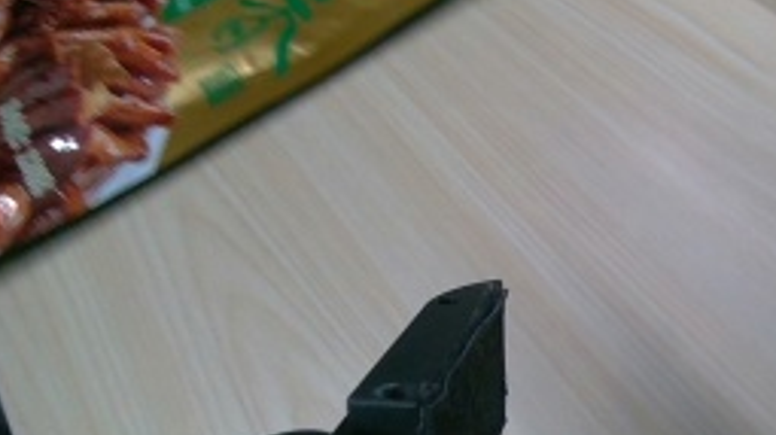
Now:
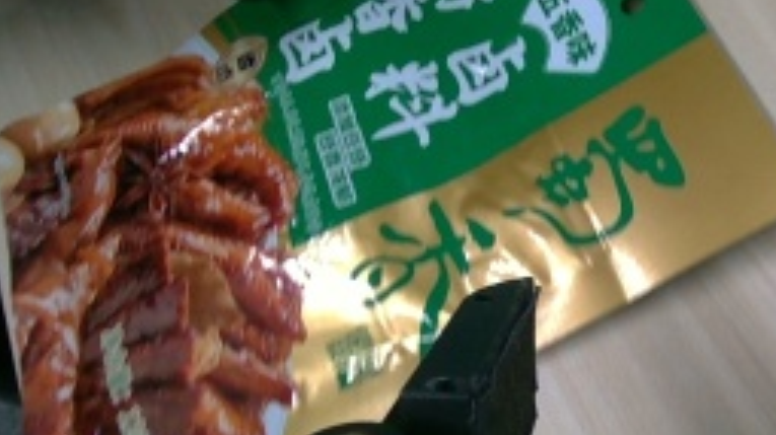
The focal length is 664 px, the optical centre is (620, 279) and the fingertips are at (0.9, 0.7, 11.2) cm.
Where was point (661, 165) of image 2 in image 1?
out of view
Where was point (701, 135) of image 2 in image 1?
out of view
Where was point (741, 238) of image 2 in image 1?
out of view
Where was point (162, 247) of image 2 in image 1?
[53, 46]
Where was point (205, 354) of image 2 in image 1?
[94, 103]
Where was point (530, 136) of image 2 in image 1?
out of view
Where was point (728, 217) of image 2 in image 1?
out of view
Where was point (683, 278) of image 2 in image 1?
out of view
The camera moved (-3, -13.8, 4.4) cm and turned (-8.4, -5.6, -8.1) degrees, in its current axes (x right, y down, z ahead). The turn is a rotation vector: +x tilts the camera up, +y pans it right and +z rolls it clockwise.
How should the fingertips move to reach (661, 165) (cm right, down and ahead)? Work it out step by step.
Same point in image 1: out of view, so can't triangulate
Depth ≈ 17.4 cm
Right of the camera = (x - centre x) · depth / focal length = (661 - 620) · 17.4 / 664 = 1.1 cm
Down from the camera = (y - centre y) · depth / focal length = (165 - 279) · 17.4 / 664 = -3.0 cm
Offset = (right, down, depth) - fingertips = (1.1, -3.0, 17.4) - (0.9, 0.7, 11.2) = (0.2, -3.7, 6.2) cm
If I closed now, would that point be between the fingertips? no
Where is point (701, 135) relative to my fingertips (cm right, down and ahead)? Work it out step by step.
Same point in image 1: out of view, so can't triangulate
Depth ≈ 17.4 cm
Right of the camera = (x - centre x) · depth / focal length = (701 - 620) · 17.4 / 664 = 2.1 cm
Down from the camera = (y - centre y) · depth / focal length = (135 - 279) · 17.4 / 664 = -3.8 cm
Offset = (right, down, depth) - fingertips = (2.1, -3.8, 17.4) - (0.9, 0.7, 11.2) = (1.2, -4.5, 6.2) cm
If I closed now, would that point be between the fingertips? no
